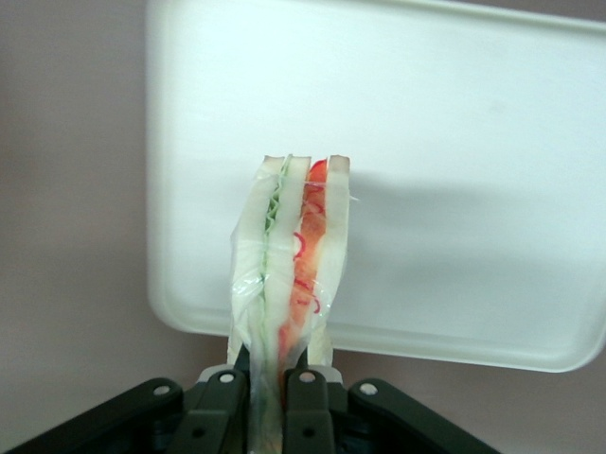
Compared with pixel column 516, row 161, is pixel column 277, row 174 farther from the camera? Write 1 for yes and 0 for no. 0
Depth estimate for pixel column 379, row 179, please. Looks like 278 mm.
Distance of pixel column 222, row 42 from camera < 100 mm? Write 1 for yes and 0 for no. 0
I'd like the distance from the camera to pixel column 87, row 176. Close to 283 mm.
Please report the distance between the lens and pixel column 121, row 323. It's about 324 mm away.
